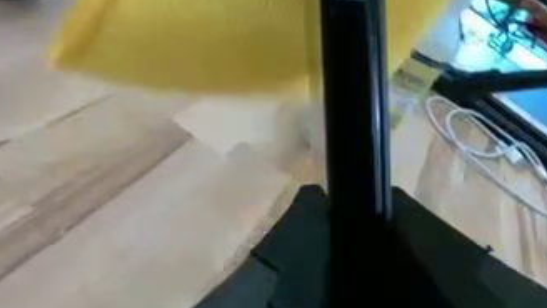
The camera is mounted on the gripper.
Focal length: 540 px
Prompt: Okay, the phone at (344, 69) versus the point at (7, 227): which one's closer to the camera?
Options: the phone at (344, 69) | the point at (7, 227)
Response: the phone at (344, 69)

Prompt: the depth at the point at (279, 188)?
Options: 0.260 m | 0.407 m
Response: 0.407 m

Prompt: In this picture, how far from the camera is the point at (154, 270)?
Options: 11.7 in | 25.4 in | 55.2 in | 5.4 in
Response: 11.7 in

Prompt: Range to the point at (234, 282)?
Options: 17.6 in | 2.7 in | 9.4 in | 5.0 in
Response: 2.7 in

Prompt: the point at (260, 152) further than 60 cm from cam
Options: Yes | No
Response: No

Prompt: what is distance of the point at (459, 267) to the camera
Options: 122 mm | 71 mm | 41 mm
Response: 71 mm

